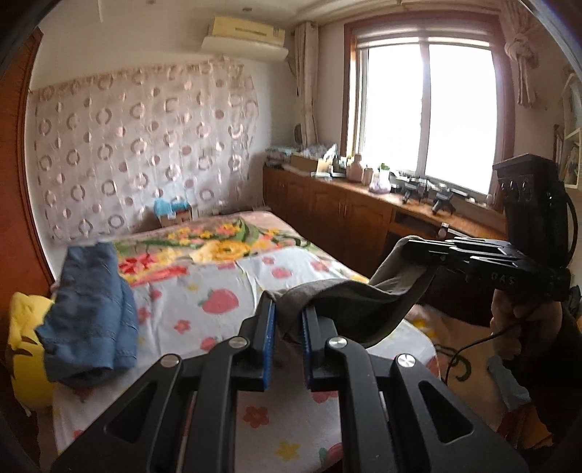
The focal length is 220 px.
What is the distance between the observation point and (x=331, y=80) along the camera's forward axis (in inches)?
68.29

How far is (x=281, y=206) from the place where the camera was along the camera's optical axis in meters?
2.218

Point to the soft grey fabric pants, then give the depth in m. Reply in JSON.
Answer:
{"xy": [349, 309], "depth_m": 0.124}

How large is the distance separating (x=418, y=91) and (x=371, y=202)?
1090 millimetres

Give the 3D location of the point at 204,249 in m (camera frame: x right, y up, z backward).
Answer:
(-0.461, -0.041, -1.164)

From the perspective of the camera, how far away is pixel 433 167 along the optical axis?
1411 millimetres

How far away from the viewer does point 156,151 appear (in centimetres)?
160.3

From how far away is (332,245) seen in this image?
1.812m

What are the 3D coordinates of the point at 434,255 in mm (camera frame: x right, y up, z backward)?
(124, -12, -162)

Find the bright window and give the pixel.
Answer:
(426,113)

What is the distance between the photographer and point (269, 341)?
0.083 meters

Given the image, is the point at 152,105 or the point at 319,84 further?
the point at 319,84

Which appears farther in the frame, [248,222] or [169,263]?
[248,222]

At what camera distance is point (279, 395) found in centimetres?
26.1

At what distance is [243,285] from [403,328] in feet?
1.163

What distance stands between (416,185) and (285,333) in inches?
60.71

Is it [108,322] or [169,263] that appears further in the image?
[169,263]

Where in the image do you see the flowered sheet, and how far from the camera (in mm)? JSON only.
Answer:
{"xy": [226, 291], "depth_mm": 462}

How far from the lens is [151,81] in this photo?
4.130ft

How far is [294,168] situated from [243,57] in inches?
51.04
